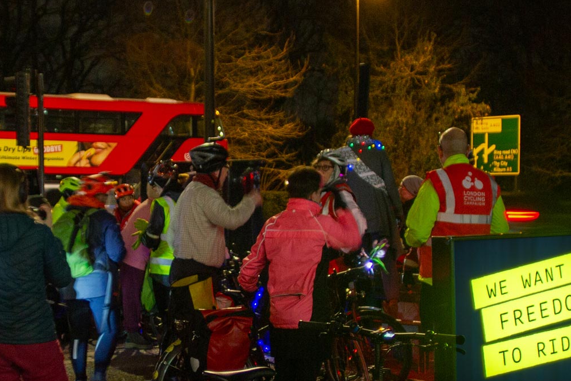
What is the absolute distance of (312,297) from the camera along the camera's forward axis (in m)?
7.39

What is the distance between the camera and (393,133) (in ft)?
96.1

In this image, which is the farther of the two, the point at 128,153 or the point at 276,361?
the point at 128,153

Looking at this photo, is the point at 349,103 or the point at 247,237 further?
the point at 349,103

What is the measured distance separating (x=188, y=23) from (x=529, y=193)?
17161mm

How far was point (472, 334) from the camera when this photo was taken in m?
5.38

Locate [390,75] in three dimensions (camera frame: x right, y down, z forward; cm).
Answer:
(272, -297, 2999)

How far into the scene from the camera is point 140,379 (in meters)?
11.2

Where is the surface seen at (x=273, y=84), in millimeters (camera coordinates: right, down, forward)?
(-340, -2850, 31034)

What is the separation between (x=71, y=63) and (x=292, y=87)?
13.1m

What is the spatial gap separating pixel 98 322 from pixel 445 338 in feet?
19.1

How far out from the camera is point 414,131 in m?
29.4

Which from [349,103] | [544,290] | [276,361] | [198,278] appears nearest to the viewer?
[544,290]

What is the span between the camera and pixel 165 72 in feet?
105

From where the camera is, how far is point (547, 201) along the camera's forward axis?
38462 millimetres

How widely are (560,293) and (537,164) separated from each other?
3621 centimetres

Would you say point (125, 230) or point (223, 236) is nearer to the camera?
point (223, 236)

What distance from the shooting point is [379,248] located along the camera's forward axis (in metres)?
9.85

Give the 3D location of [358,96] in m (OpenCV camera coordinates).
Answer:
(1.27, -1.66, 20.44)

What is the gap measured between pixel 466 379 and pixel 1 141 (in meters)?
30.4

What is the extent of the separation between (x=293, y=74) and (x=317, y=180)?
80.9 feet

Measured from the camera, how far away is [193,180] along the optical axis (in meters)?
9.20

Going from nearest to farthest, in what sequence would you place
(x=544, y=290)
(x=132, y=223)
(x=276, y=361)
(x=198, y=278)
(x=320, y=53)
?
(x=544, y=290), (x=276, y=361), (x=198, y=278), (x=132, y=223), (x=320, y=53)
